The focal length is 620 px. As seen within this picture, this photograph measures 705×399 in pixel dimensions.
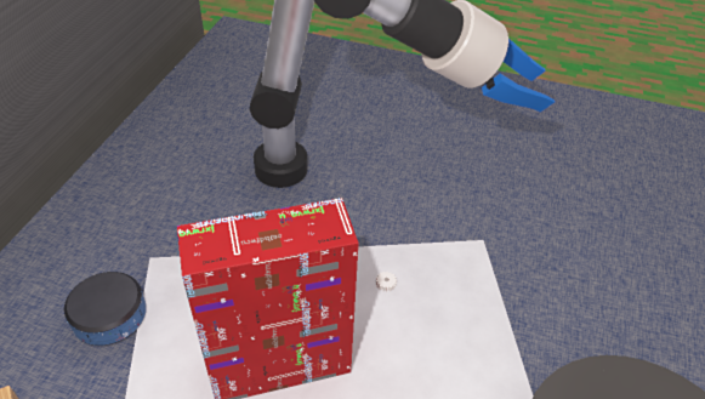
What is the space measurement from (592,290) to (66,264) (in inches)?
26.63

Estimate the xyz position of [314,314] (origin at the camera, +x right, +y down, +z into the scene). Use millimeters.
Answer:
(-36, 111, 599)

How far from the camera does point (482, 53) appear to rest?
679mm

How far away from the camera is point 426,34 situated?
0.655 metres

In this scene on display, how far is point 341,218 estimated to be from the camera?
0.559 metres

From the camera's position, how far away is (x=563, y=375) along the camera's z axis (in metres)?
0.686

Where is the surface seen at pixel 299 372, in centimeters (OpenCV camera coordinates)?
(-5.7, 18.7, 66.9)

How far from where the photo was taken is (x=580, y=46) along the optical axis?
2.678 meters

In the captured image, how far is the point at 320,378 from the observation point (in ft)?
2.267

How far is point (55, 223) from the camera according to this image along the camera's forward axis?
847 mm

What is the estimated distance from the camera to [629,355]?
72.8 centimetres

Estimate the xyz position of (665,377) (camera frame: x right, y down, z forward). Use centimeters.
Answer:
(35.2, 20.0, 68.8)

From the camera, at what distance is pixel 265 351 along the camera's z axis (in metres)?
0.621
